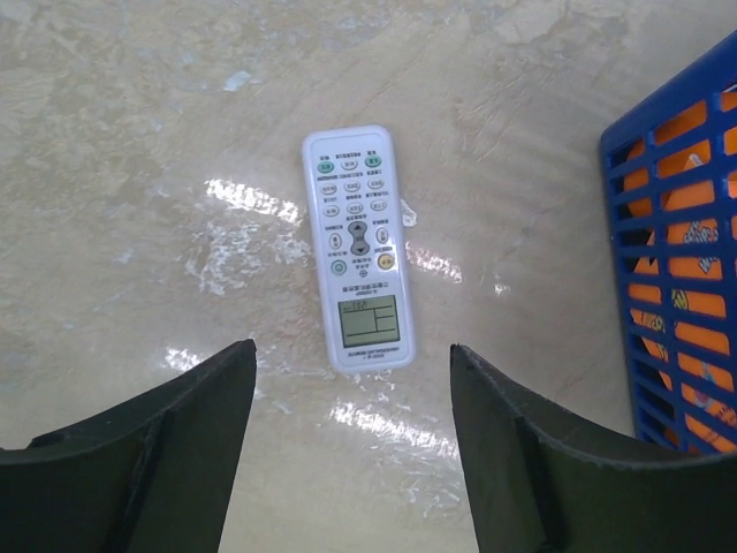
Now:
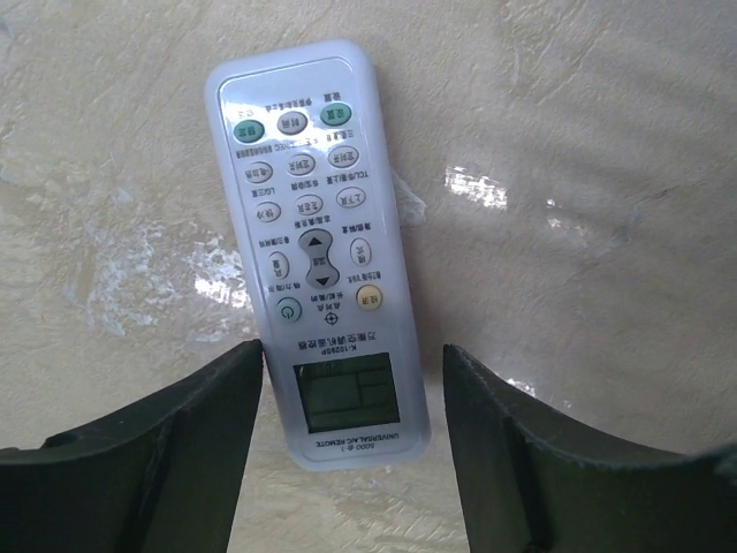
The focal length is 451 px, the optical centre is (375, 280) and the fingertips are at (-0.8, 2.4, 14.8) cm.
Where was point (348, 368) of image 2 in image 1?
[370, 305]
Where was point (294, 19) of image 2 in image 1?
[345, 112]
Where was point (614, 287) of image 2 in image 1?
[524, 264]
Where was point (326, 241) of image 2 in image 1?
[363, 228]
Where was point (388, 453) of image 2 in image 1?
[391, 360]
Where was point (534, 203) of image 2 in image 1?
[477, 215]
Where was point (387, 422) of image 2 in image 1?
[392, 340]
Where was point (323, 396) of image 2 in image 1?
[353, 324]
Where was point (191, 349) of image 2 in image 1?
[268, 304]
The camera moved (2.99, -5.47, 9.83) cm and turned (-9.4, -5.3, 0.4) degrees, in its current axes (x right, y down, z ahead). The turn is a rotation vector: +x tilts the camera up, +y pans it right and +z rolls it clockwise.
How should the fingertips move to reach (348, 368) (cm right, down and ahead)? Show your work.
In image 1: (370, 305)
Lens distortion: small
Corrected for the turn = (370, 305) rotated by (9.4, 5.3, -0.4) degrees = (412, 231)
Shift in y = 231 - 368 = -137 px
Pixels from centre = 231 - 280 = -49 px
Depth = (focal length * move down - pixels from centre * move ahead) / shift = (451 * (-5.47) - (-49) * 9.83) / (-137) = (-2466.97 - (-481.67)) / (-137) = -1985.3 / (-137) = 14.5 cm
Right of the camera = (x - centre x) * depth / focal length = (348 - 375) * 14.5 / 451 = -0.9 cm
Down from the camera = (y - centre y) * depth / focal length = (368 - 280) * 14.5 / 451 = 2.8 cm
Offset = (right, down, depth) - fingertips = (-0.9, 2.8, 14.5) - (-0.8, 2.4, 14.8) = (-0.1, 0.4, -0.3) cm
Between the fingers? yes
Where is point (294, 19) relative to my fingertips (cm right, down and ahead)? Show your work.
In image 1: (345, 112)
Lens distortion: small
Corrected for the turn = (345, 112) rotated by (9.4, 5.3, -0.4) degrees = (385, 22)
Shift in x = 385 - 294 = 91 px
Pixels from centre = 385 - 375 = 10 px
Depth = (focal length * move right - pixels from centre * move ahead) / shift = (451 * 2.99 - 10 * 9.83) / 91 = (1348.49 - 98.3) / 91 = 1250.19 / 91 = 13.7 cm
Right of the camera = (x - centre x) * depth / focal length = (294 - 375) * 13.7 / 451 = -2.5 cm
Down from the camera = (y - centre y) * depth / focal length = (19 - 280) * 13.7 / 451 = -7.9 cm
Offset = (right, down, depth) - fingertips = (-2.5, -7.9, 13.7) - (-0.8, 2.4, 14.8) = (-1.7, -10.3, -1.1) cm
Between the fingers? no
